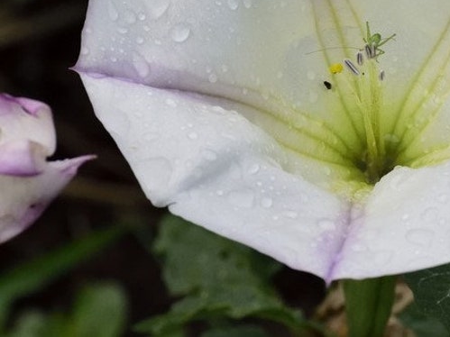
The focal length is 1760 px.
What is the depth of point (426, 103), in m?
0.338
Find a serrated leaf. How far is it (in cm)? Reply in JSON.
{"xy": [215, 280], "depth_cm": 37.9}
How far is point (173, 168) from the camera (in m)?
0.292
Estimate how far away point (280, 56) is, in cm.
33.3
